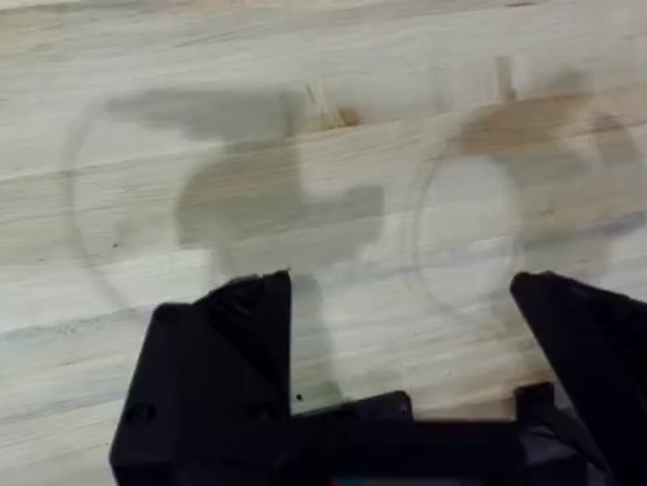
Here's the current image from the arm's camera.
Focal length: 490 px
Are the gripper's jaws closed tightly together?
No, they are open.
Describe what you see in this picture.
An open gripper is held over a bare surface with wood grain, and soft shadows fall across it.
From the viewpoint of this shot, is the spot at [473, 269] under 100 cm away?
yes
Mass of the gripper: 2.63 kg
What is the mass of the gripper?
The gripper has a mass of 2.63 kg.
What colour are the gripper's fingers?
Black.
